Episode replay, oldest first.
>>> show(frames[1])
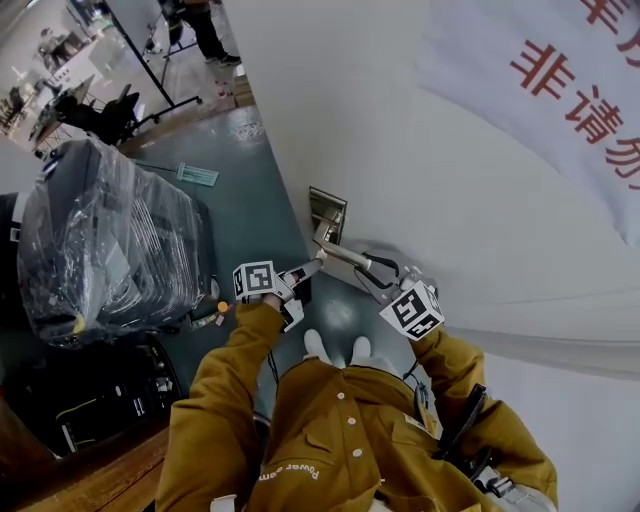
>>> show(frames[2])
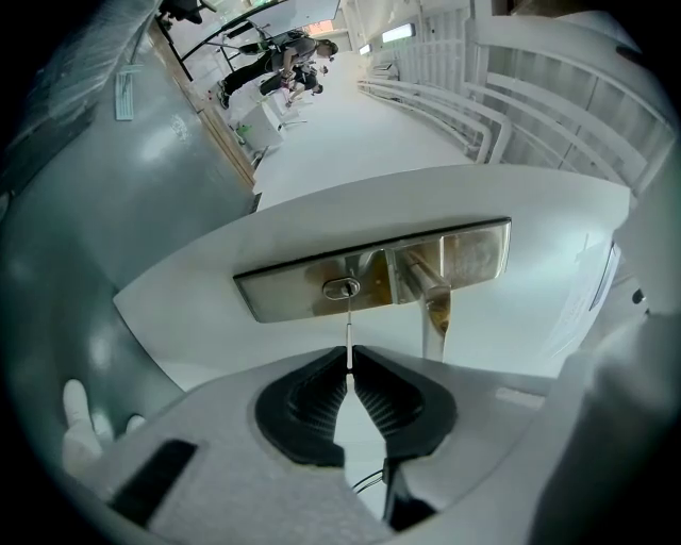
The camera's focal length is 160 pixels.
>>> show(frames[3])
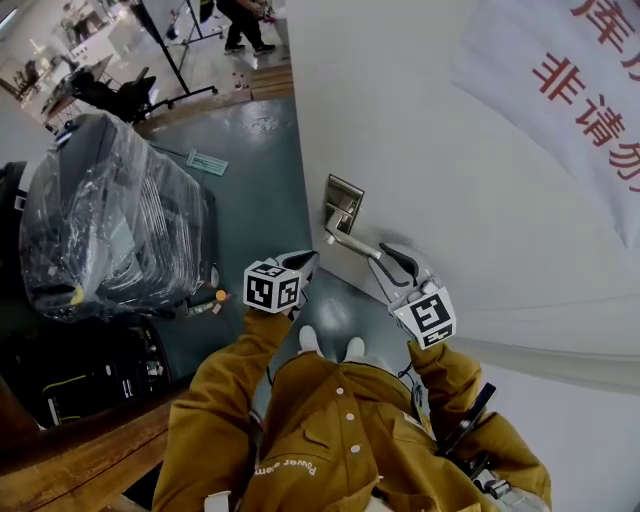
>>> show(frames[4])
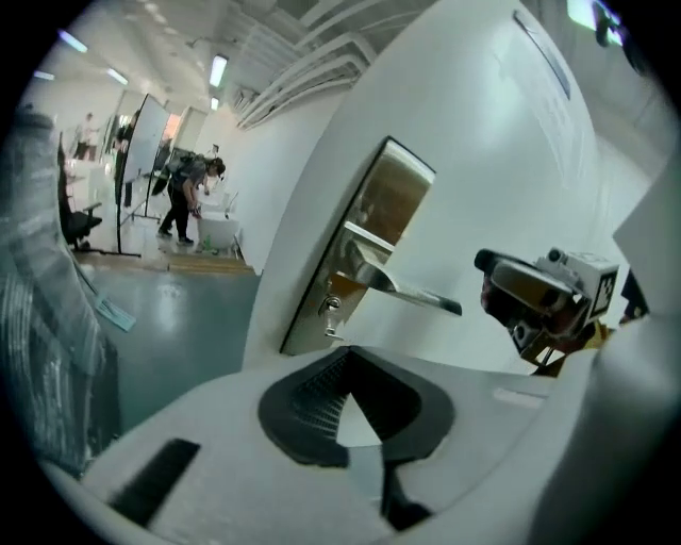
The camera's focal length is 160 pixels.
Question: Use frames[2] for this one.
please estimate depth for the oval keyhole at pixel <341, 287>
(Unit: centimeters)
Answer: 15.2

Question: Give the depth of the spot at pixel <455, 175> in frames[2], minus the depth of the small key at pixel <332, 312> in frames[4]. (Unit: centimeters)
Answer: -8.1

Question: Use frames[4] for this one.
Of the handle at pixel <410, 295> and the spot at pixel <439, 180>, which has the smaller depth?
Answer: handle at pixel <410, 295>

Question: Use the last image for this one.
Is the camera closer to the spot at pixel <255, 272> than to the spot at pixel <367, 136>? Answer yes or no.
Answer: No.

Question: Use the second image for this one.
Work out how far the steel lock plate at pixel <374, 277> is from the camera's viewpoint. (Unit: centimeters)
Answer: 14.7

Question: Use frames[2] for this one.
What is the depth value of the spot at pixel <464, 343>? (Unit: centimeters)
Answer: 19.6

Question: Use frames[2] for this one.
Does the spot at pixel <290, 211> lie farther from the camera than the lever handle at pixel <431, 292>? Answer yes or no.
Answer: Yes.

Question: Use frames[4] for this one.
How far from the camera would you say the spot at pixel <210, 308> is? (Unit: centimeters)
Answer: 104.8

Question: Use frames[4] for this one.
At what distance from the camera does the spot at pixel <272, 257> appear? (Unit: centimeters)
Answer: 16.7

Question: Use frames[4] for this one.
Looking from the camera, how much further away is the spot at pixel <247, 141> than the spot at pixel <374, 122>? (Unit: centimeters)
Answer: 268.5

